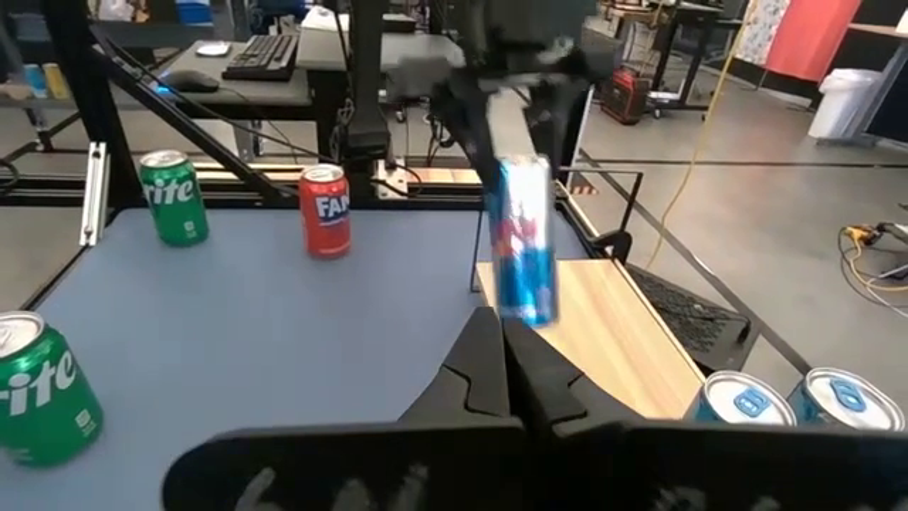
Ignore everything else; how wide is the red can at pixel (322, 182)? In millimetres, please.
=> 63 millimetres
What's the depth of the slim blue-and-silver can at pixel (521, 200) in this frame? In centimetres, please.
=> 35.0 centimetres
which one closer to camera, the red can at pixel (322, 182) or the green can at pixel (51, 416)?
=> the green can
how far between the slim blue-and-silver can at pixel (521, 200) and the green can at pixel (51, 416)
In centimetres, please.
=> 40.6 centimetres
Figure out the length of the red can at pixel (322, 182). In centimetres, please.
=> 12.9 centimetres
